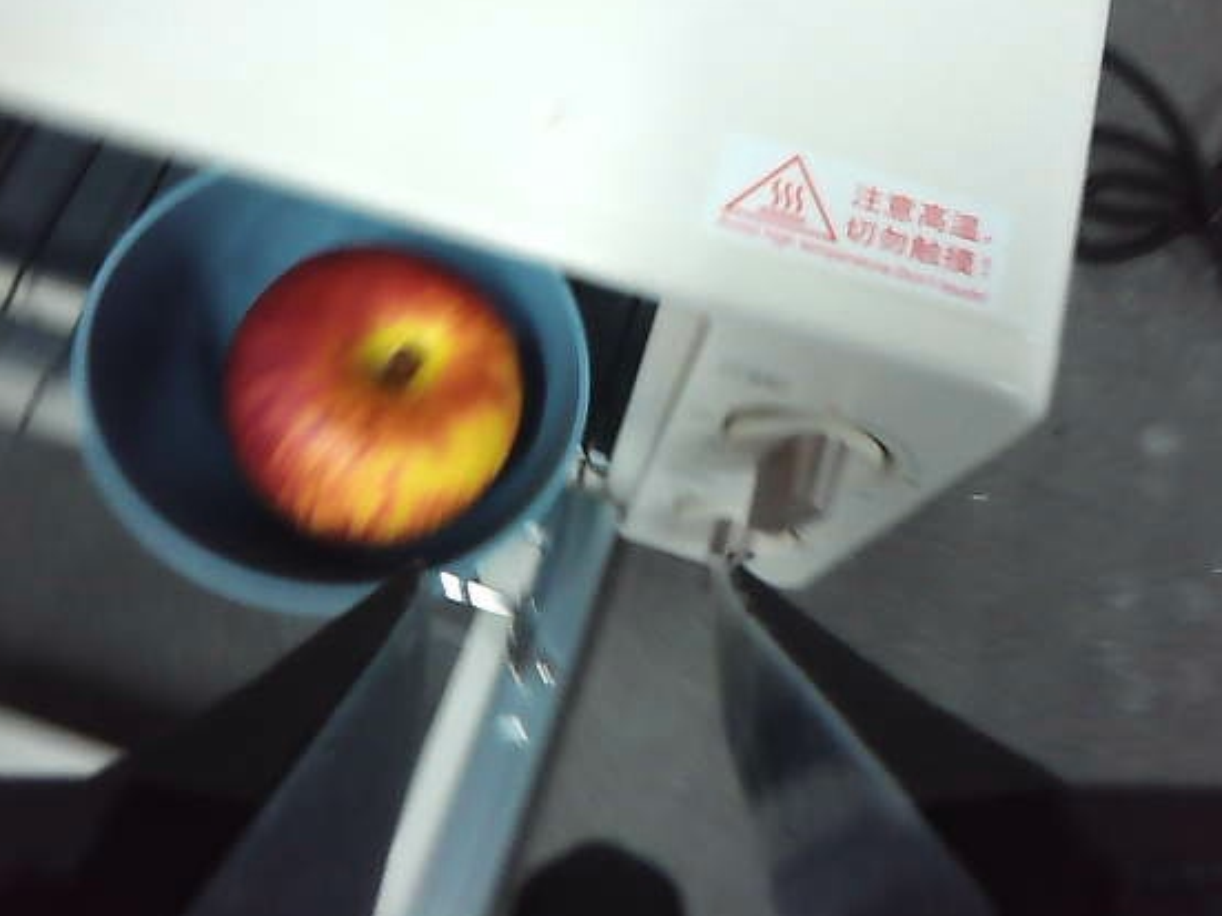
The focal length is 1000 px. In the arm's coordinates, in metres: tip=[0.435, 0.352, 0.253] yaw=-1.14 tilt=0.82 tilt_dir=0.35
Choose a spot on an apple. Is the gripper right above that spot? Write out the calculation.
Apple: pixel (375, 387)
Spot straight below the gripper: (519, 747)
Gap right in the picture ≈ -0.040 m
Gap up in the picture ≈ 0.066 m
Picture right, in the arm's axes = (cos(yaw), sin(yaw)) = (cos(-1.14), sin(-1.14)) = (0.418, -0.909)
Picture up, in the arm's axes = (-sin(yaw), cos(yaw)) = (0.909, 0.418)
Move = gap right * picture right + gap up * picture up = -0.040 * (0.418, -0.909) + 0.066 * (0.909, 0.418) = (0.043, 0.064) m
Target = tip + move = (0.435, 0.352) + (0.043, 0.064) = (0.478, 0.416) m
Distance to move = sqrt(0.043^2 + 0.064^2) = 0.077 m
Lined up (within 0.02 m)? 0.077 >= 0.02, so no
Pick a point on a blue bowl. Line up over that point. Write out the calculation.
Blue bowl: pixel (178, 282)
Spot straight below the gripper: (519, 747)
Gap right in the picture ≈ -0.095 m
Gap up in the picture ≈ 0.102 m
Picture right, in the arm's axes = (cos(yaw), sin(yaw)) = (cos(-1.14), sin(-1.14)) = (0.418, -0.909)
Picture up, in the arm's axes = (-sin(yaw), cos(yaw)) = (0.909, 0.418)
Move = gap right * picture right + gap up * picture up = -0.095 * (0.418, -0.909) + 0.102 * (0.909, 0.418) = (0.053, 0.129) m
Target = tip + move = (0.435, 0.352) + (0.053, 0.129) = (0.488, 0.481) m
Distance to move = sqrt(0.053^2 + 0.129^2) = 0.139 m
Lined up before the move (within 0.02 m)? 0.139 >= 0.02, so no
